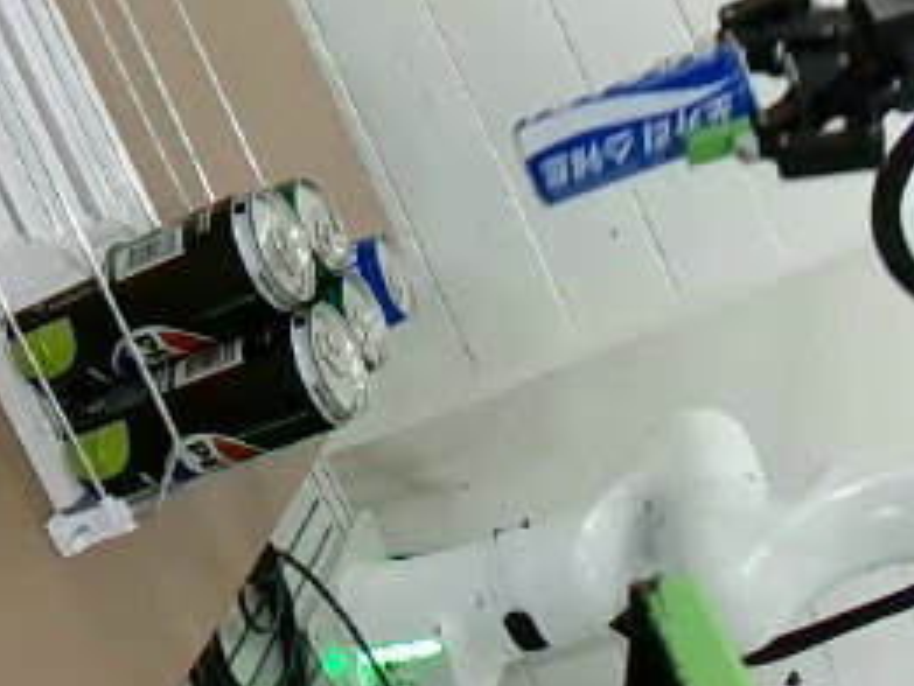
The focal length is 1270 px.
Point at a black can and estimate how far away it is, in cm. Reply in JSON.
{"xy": [246, 397], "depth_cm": 53.6}
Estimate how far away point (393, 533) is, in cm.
243.8
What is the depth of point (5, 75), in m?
0.655
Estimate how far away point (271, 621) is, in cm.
100.5
